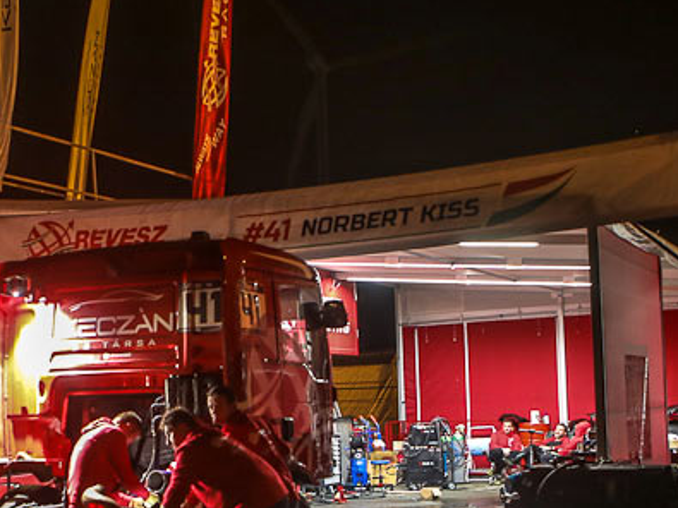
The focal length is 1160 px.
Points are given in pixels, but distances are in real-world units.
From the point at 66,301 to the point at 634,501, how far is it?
182 inches

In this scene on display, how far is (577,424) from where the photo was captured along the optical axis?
20034 mm

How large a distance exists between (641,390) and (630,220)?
4.28 meters

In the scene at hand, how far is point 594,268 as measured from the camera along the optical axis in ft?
34.9

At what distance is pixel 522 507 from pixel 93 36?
13.6 m

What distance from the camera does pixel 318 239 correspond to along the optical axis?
429 inches

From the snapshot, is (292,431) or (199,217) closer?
(292,431)

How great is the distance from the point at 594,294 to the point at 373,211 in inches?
81.9

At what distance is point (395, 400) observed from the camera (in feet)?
82.7

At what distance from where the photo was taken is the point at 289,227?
36.1 feet

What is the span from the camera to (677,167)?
9.63 m

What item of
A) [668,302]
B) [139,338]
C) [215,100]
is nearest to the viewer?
[139,338]

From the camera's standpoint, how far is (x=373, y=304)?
25.4 m

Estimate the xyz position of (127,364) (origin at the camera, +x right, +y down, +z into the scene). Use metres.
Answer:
(-1.66, 0.88, 8.98)

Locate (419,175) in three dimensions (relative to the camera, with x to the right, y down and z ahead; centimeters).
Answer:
(71, -70, 1068)

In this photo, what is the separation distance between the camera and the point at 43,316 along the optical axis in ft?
31.4

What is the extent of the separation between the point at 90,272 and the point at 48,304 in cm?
51

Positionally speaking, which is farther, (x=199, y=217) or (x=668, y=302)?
(x=668, y=302)

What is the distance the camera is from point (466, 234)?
10.4 m

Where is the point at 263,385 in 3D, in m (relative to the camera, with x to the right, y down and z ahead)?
(-0.60, 1.04, 9.11)

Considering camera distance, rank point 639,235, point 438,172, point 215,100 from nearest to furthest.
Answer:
point 438,172, point 639,235, point 215,100

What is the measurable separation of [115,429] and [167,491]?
0.98 m
